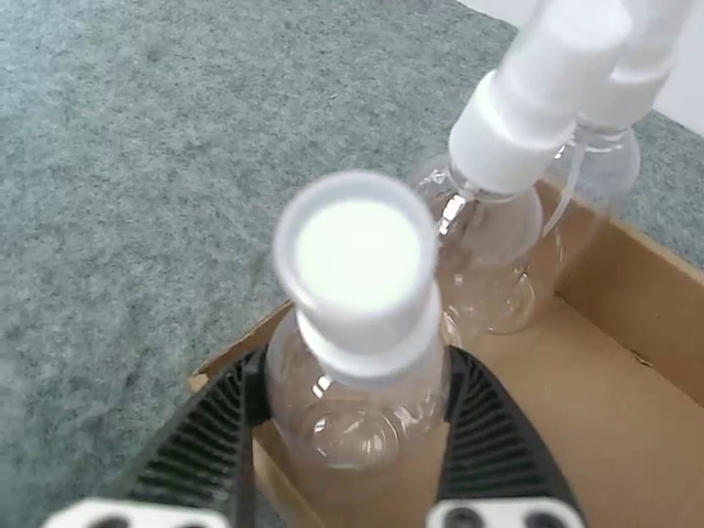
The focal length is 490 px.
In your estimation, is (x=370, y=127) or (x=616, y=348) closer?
(x=616, y=348)

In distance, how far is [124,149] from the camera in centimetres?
24.7

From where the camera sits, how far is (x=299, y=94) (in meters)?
0.29

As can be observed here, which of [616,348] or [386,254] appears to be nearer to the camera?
[386,254]

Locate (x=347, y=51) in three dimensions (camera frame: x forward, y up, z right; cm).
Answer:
(31.5, 13.6, -1.0)

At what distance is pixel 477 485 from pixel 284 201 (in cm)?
18.0

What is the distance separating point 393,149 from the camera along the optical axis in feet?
0.89

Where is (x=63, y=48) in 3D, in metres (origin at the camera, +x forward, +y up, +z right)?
(0.284, 0.124, -0.171)

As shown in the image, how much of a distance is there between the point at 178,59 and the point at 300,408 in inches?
9.94

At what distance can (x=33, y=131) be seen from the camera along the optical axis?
0.25m

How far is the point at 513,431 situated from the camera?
9.4 cm

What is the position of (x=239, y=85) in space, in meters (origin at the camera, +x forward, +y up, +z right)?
(0.284, 0.103, -0.071)

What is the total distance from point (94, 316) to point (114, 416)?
43 millimetres

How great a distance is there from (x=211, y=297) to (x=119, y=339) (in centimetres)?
3.8

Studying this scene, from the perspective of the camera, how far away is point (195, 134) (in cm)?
25.8

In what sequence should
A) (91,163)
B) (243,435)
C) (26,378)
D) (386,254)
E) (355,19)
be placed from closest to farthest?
(386,254), (243,435), (26,378), (91,163), (355,19)

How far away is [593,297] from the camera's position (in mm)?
213

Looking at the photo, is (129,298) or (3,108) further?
(3,108)

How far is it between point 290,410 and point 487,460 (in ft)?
0.14

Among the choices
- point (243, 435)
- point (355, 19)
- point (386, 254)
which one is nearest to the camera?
point (386, 254)

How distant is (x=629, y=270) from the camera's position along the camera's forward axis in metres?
0.20

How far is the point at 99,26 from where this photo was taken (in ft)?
0.98

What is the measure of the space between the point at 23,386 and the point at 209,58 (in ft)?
0.67
